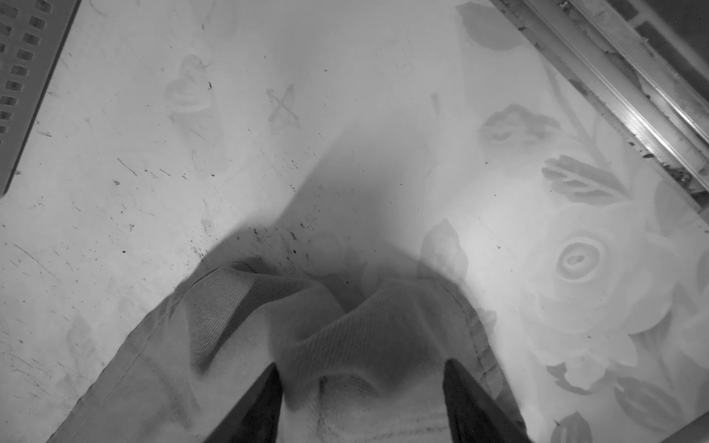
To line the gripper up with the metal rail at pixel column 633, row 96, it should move 7.5 inches to the right and 3.4 inches up.
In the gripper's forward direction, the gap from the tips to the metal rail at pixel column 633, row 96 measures 5.1 inches.
